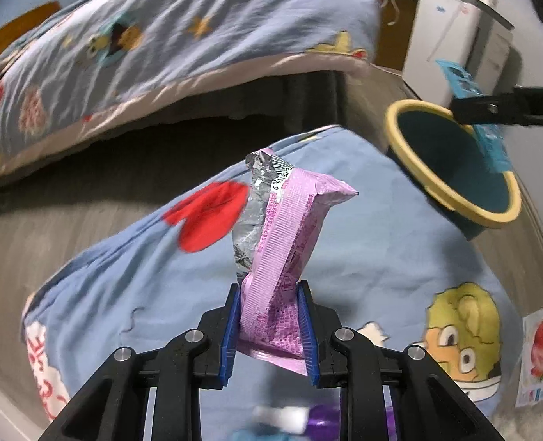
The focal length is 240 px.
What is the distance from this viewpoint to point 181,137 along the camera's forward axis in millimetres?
670

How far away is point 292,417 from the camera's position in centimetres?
12.5

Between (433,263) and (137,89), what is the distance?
54.0cm

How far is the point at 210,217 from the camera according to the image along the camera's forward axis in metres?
0.230

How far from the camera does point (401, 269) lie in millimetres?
201

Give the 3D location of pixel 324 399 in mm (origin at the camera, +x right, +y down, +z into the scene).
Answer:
(42, 139, 145)

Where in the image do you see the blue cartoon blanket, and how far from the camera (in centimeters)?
[134,286], 19.0 centimeters

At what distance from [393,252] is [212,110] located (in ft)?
1.414

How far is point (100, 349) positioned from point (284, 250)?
0.203 meters

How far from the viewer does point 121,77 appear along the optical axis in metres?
0.346

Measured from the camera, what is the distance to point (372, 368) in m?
0.055

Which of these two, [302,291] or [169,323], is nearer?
[302,291]

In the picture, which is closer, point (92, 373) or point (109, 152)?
point (92, 373)

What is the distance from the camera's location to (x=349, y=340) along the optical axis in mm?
69

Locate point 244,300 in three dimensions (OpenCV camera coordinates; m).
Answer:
(-0.012, 0.036, 0.104)

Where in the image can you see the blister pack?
(485, 137)

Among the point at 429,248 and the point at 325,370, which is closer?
the point at 325,370

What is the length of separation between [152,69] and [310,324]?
475 mm

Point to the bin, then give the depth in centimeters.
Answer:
[454,168], 38.0 centimeters

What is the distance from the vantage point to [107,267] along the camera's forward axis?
19.5cm
